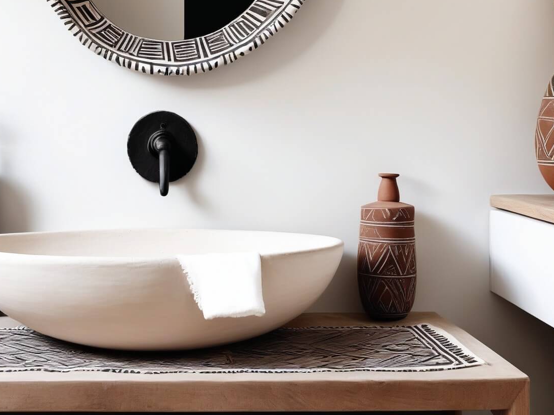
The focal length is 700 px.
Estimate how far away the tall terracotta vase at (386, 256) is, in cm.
137.7
